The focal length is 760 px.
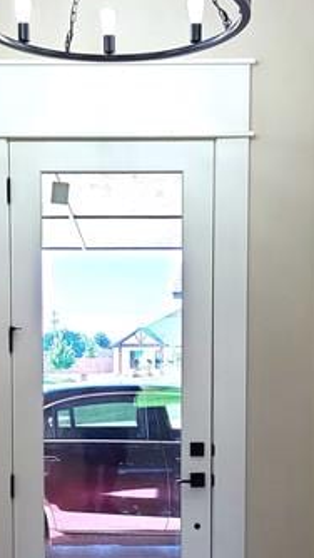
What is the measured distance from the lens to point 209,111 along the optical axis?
140 inches

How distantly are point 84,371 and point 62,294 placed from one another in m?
0.36

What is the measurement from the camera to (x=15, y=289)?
136 inches

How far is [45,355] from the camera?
344 centimetres

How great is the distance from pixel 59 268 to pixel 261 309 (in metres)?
0.93

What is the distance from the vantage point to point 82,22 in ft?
11.6

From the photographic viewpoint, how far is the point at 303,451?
3438 mm

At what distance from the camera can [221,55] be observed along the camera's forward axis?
11.7 ft

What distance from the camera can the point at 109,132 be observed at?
3.52m

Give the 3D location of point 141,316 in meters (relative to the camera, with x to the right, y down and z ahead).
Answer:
(-0.07, 0.17, 3.49)

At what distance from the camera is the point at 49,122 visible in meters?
3.51

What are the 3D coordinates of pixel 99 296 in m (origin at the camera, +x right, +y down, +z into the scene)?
(-0.26, 0.08, 3.48)

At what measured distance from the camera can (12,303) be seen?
11.3 ft

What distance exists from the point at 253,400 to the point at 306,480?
0.44 meters

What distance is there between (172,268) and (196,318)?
0.25 m

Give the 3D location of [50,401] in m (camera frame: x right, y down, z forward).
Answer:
(-0.48, 0.56, 3.41)

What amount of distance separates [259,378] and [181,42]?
4.98 feet

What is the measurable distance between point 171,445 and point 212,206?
108 centimetres
